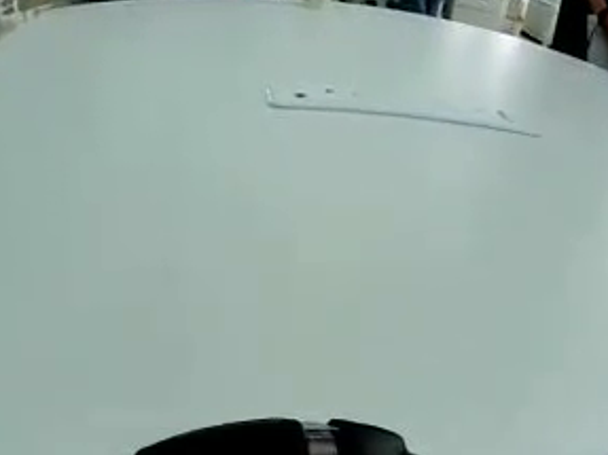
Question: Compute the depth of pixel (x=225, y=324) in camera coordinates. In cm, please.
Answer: 20.2cm

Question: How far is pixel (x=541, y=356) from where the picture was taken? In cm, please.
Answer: 20.7cm

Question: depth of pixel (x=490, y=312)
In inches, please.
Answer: 9.0in

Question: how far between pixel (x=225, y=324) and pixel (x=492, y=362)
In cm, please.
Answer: 13.2cm

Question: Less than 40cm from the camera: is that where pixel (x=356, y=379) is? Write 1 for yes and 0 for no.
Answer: 1

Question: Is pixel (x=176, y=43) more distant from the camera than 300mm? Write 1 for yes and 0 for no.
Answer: 1

